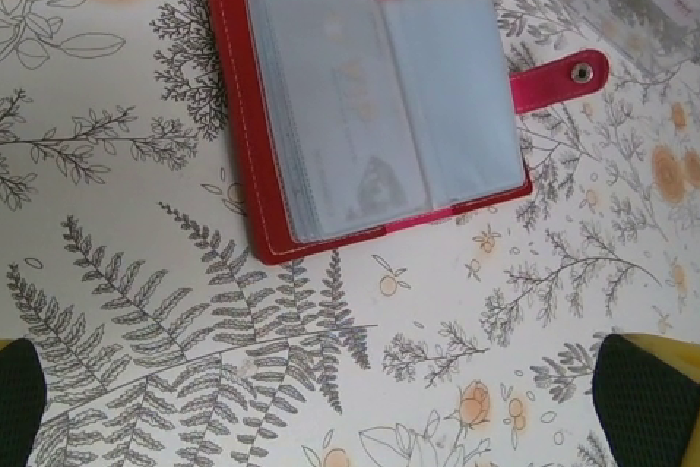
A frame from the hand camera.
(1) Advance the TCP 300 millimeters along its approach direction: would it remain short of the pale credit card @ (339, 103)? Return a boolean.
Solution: false
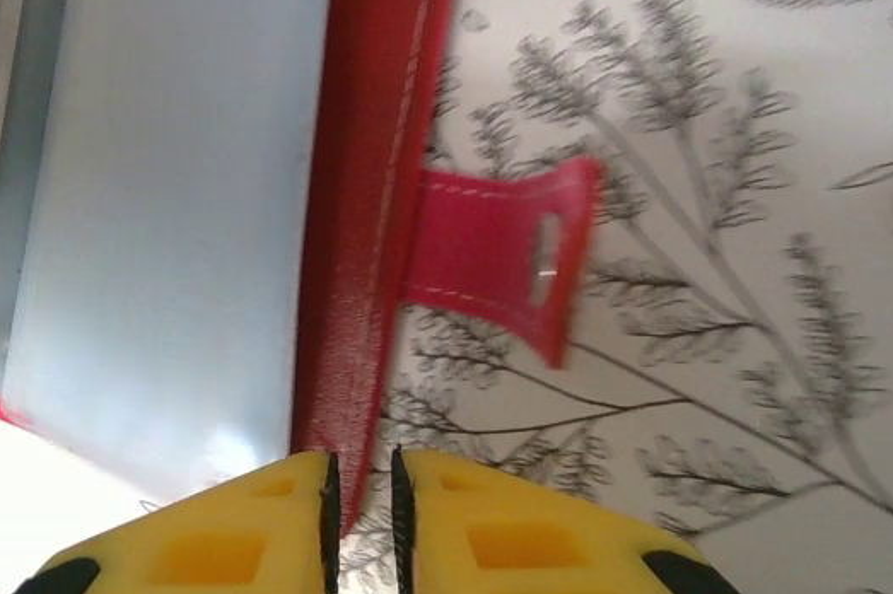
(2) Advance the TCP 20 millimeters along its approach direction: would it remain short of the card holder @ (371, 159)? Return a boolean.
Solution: true
